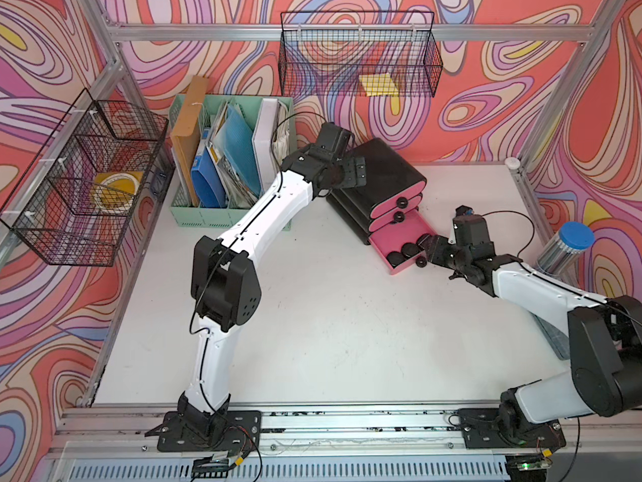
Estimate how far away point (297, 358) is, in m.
0.842
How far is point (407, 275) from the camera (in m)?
0.973
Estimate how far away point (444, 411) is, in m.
0.784
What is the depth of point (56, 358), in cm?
76.2
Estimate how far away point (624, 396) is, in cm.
43.4
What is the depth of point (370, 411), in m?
0.784
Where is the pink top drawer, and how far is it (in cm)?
(402, 201), 92.9 cm
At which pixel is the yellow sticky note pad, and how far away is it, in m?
(380, 84), 0.930 m
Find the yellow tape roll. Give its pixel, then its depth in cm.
(114, 191), 71.1 cm
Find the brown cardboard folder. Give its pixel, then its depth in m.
(186, 140), 0.823 m
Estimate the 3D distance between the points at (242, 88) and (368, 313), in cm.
70.2
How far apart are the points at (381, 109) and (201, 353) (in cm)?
81.8
